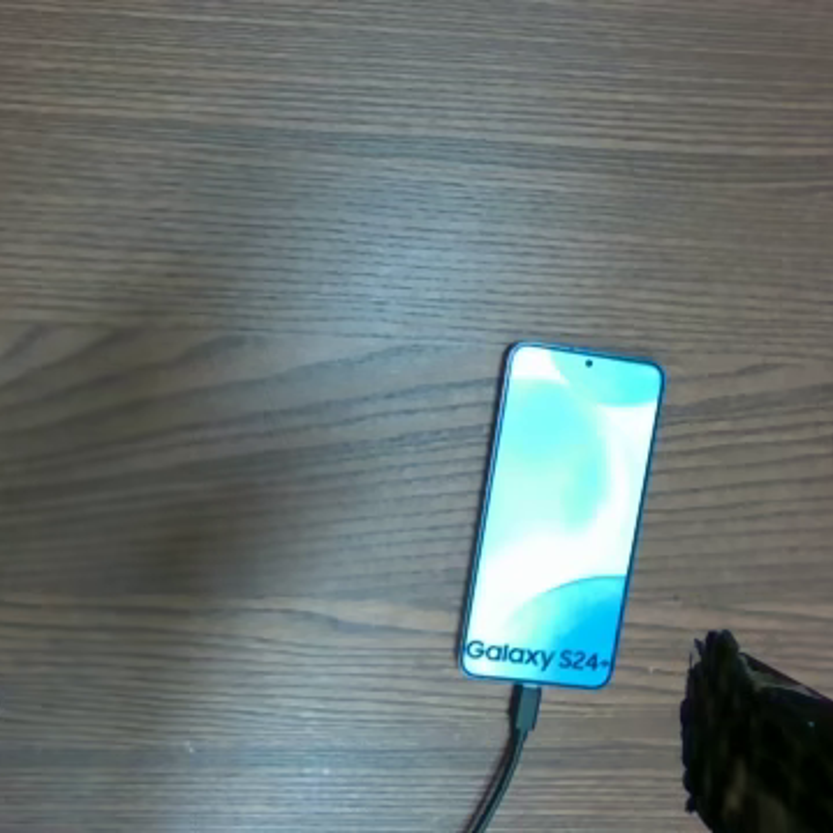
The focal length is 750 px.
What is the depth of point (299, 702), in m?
0.353
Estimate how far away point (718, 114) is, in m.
0.346
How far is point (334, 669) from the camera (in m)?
0.353
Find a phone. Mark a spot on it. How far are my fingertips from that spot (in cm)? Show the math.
Where the fingertips would meet: at (332, 683), depth ~ 9.5 cm
Phone: at (581, 396), depth ~ 34.3 cm
Forward = object depth - fingertip depth = 34.3 - 9.5 = 24.8 cm
Right of the fingertips ~ 11.1 cm
Down from the fingertips ~ -4.3 cm
Straight-line distance = sqrt(forward**2 + right**2 + down**2) = sqrt(24.8**2 + 11.1**2 + (-4.3)**2) = 27.5 cm
